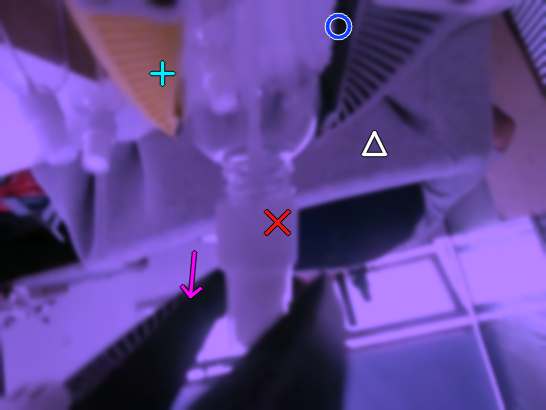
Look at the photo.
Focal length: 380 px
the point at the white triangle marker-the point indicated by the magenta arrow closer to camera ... the point indicated by the magenta arrow
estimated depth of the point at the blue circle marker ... 87 mm
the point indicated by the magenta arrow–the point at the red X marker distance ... 39 mm
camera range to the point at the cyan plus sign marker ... 94 mm
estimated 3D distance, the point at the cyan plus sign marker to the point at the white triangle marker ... 285 mm
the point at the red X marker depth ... 106 mm
